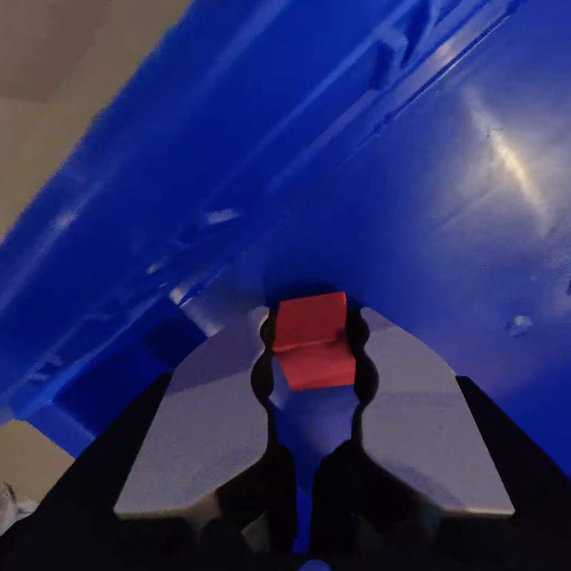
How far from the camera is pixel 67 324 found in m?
0.071

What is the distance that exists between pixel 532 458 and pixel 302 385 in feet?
0.253

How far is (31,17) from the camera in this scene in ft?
0.451

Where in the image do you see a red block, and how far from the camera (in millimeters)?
(311, 336), 121 millimeters

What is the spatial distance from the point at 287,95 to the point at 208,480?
0.065 m

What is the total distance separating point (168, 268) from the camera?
0.085m

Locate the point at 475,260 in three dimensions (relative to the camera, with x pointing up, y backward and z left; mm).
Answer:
(8, -132, -72)

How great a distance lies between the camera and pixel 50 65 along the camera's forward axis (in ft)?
0.461

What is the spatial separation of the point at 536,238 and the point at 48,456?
0.258 m

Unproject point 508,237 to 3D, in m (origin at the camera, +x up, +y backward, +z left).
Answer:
(0.016, -0.128, -0.082)

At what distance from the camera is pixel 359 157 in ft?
0.425

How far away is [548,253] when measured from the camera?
127 millimetres

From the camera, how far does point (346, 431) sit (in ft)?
0.532

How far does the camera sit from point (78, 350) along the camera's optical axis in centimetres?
9.3
